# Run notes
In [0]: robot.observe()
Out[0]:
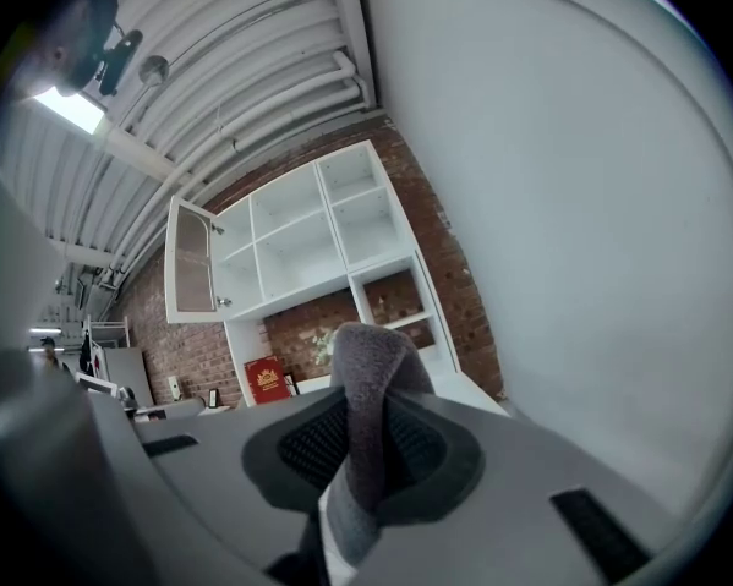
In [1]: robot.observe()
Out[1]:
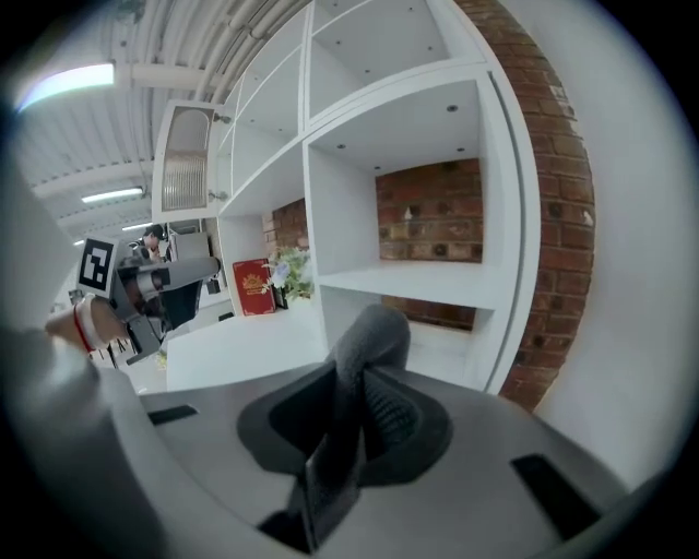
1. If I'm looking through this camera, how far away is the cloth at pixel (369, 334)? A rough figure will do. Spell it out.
One hundred six millimetres.
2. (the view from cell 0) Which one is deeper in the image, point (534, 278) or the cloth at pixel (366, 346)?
Point (534, 278).
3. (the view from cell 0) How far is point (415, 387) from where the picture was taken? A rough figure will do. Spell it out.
One hundred six millimetres.
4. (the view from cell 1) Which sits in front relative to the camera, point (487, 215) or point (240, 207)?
Point (487, 215).
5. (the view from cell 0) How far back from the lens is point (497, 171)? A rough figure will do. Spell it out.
Four hundred seventy-seven millimetres.
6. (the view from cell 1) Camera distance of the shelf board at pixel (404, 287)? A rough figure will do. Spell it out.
One hundred ninety-two millimetres.
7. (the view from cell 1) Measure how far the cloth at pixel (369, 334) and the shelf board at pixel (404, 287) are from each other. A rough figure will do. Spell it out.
One hundred four millimetres.
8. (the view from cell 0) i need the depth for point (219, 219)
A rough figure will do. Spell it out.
Nine hundred twenty-three millimetres.
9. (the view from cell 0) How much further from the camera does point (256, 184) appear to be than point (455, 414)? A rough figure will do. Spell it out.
One thousand two hundred nine millimetres.
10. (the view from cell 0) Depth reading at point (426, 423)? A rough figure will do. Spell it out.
Sixty-one millimetres.
